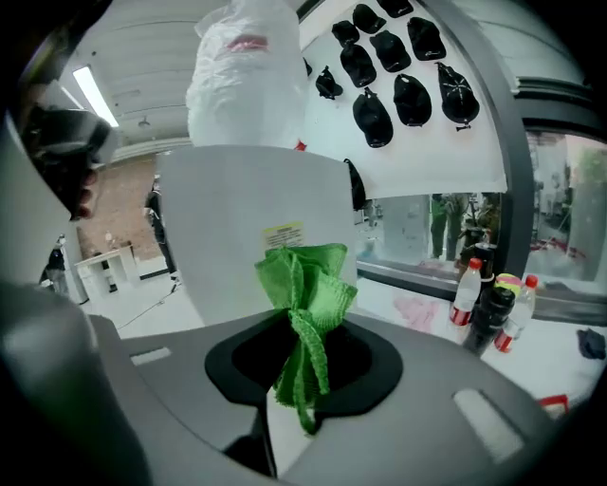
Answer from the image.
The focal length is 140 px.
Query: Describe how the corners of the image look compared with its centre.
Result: The corners are dark and heavily vignetted, while the centre is brightly lit.
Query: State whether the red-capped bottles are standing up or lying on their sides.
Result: The red-capped bottles are standing upright.
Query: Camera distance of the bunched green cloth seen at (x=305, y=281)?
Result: 0.095 meters
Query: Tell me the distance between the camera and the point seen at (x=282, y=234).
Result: 0.165 meters
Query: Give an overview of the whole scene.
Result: A wide-angle view from a gripper shows a bunched green cloth held in front of a pale panel in a bright indoor room. Several black caps are displayed on a white wall at the upper right, with windows below and bottles on a white surface nearby. On the left, the room opens out to a brick wall and a white table.
